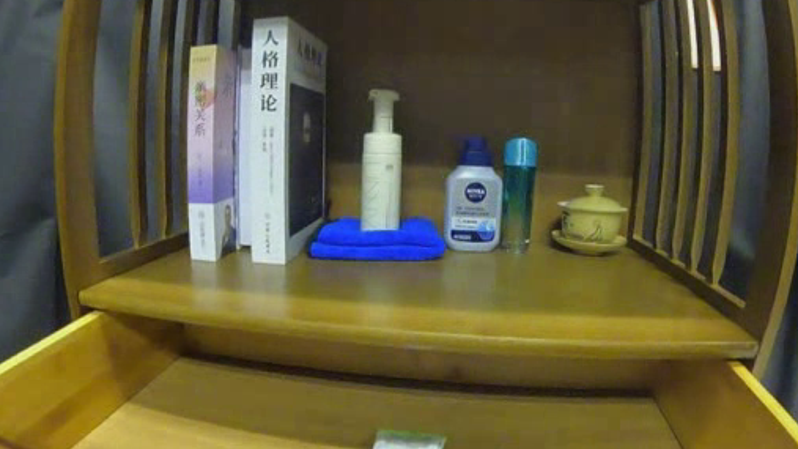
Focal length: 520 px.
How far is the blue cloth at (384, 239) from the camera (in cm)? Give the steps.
Physical size ≈ 12.5 cm
Edge pixels: (315, 239), (441, 239)
Size in pixels = 441 - 315 = 126 px
Distance from the camera = focal length × physical size / size in pixels = 520 × 12.5 / 126 = 51.6 cm
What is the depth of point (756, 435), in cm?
23.5
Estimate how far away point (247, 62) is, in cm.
49.6
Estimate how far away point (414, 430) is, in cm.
38.5
